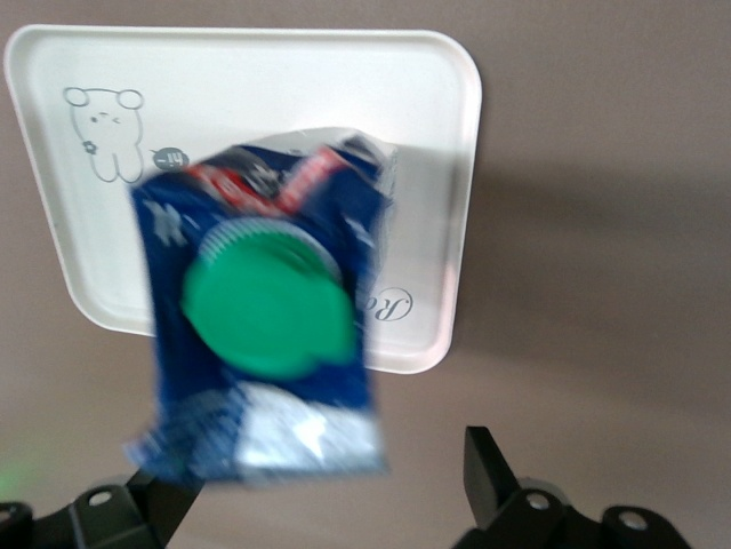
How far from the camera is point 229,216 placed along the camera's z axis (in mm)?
116

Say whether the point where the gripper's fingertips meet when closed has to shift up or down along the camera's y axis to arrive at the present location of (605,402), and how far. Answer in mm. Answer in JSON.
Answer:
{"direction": "down", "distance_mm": 29}

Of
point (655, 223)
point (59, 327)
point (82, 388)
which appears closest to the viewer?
point (655, 223)

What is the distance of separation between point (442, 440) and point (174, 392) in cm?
28.4

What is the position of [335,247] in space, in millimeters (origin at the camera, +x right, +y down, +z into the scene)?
(-9, -8, 121)

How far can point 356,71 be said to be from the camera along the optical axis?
255 mm

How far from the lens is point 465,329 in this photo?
31.0cm

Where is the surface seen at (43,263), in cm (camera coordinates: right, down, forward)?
(-27.0, -1.0, 36.4)

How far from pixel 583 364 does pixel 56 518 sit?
0.30 metres

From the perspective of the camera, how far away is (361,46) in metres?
0.25

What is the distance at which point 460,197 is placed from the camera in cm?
26.7

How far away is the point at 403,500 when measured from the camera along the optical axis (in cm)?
39.1

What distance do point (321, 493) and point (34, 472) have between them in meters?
0.34

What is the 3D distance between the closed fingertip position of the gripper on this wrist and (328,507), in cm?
29.7

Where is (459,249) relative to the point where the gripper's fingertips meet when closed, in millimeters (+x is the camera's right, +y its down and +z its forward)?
(68, -76, 115)

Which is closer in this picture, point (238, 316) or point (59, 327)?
point (238, 316)

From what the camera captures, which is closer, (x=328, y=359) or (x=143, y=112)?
(x=328, y=359)

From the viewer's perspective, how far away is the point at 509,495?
11.2 cm

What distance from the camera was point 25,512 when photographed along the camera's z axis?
103 mm

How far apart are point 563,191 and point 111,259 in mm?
332

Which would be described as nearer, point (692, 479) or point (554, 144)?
point (554, 144)

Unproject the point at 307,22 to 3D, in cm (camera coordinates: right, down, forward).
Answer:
(-3.5, -14.5, 25.1)

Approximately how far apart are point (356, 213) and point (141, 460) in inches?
3.48

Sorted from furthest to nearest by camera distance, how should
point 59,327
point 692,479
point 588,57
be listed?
point 59,327 > point 692,479 > point 588,57

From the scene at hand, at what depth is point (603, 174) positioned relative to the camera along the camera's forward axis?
0.829 feet

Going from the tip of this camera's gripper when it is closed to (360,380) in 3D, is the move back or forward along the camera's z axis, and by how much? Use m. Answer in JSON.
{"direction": "back", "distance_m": 0.046}

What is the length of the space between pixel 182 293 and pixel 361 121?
0.18m
